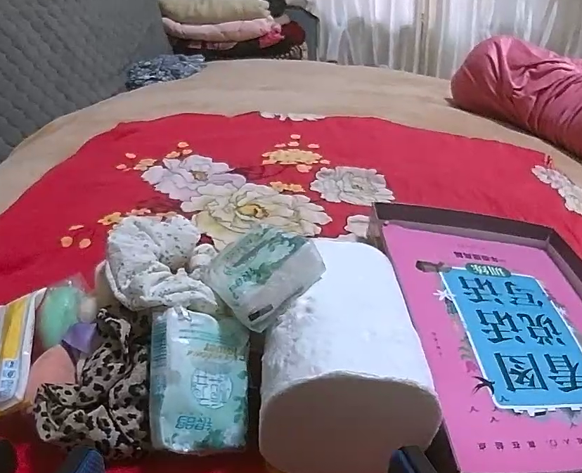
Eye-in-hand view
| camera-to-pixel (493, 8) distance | 248.5 cm. |
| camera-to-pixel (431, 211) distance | 44.2 cm. |
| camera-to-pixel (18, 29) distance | 81.7 cm. |
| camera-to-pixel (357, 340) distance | 19.8 cm. |
